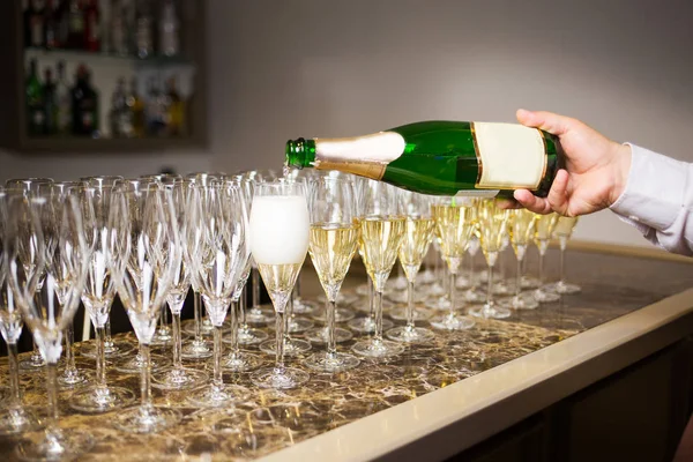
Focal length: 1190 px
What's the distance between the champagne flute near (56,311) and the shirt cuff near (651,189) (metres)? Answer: Around 0.672 m.
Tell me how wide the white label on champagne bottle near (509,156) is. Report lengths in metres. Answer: Around 0.082 m.
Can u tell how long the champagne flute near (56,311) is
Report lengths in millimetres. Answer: Around 223 mm.
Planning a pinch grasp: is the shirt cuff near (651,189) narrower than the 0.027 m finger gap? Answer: Nope.
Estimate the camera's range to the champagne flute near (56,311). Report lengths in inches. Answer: Around 38.6 in.
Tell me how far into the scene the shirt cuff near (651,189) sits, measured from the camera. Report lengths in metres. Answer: Around 1.310 m.
